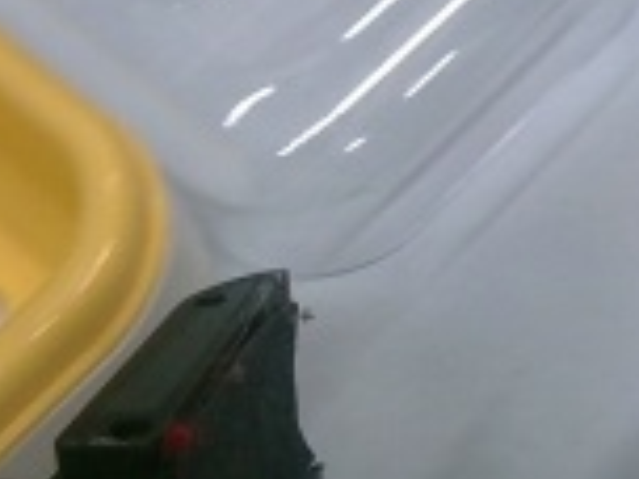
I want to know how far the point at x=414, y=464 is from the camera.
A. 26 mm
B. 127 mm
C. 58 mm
B. 127 mm
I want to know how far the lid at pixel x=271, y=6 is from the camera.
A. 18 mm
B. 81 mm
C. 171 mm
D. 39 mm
C. 171 mm
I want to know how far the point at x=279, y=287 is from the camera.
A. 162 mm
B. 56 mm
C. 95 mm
C. 95 mm
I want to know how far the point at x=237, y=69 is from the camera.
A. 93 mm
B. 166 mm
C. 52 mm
B. 166 mm
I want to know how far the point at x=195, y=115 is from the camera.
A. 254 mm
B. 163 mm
B. 163 mm
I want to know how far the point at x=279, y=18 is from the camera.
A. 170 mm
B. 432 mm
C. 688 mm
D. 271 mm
A. 170 mm
